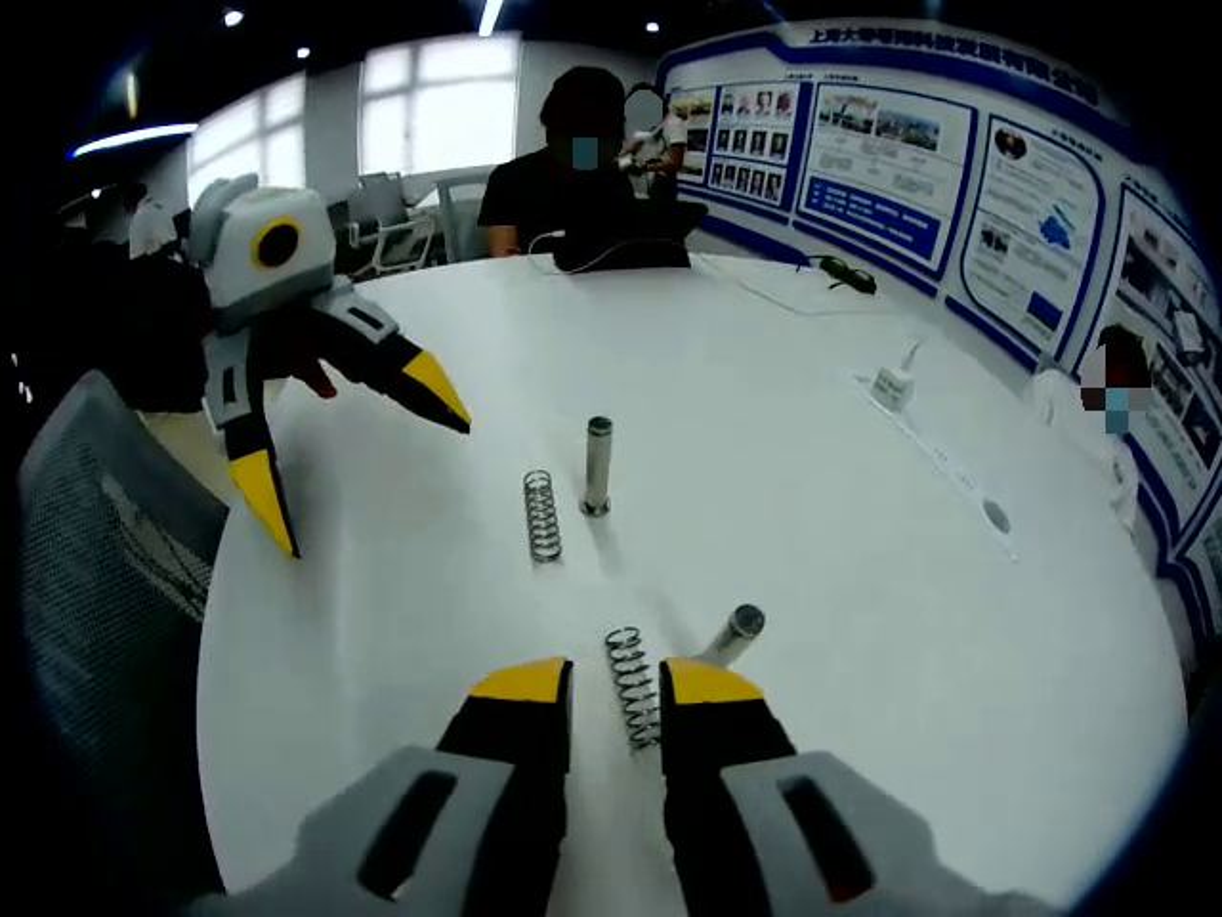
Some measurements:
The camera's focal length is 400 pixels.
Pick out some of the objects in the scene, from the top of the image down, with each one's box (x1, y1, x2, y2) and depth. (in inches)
- gray mesh chair: [435, 168, 491, 264], 36.0 in
- gray mesh chair: [348, 176, 435, 277], 70.3 in
- black laptop: [554, 201, 708, 273], 21.7 in
- black glasses: [796, 254, 876, 294], 28.4 in
- white glue bottle: [871, 340, 922, 413], 12.9 in
- silver metal pin: [580, 416, 613, 518], 8.4 in
- metal spring: [523, 470, 561, 562], 8.0 in
- metal spring: [605, 627, 661, 751], 5.8 in

